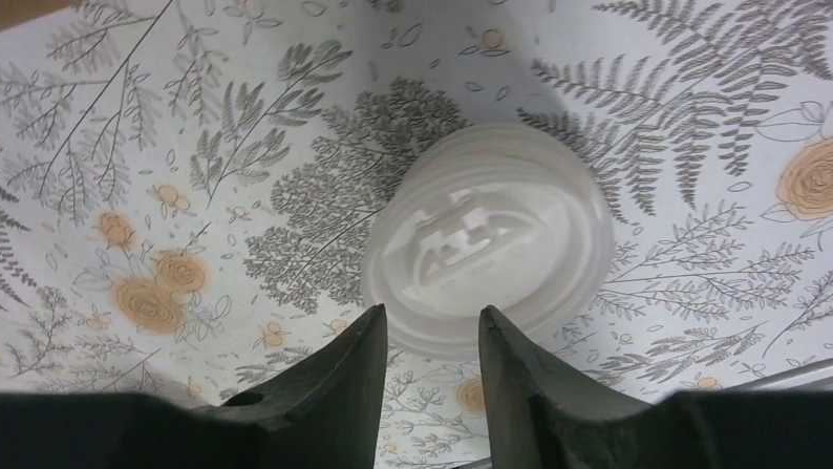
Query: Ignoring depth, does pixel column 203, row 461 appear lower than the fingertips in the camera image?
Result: yes
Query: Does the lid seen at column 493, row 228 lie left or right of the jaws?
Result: right
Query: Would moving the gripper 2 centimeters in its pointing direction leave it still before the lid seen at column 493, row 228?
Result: yes
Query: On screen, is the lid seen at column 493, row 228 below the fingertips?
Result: no
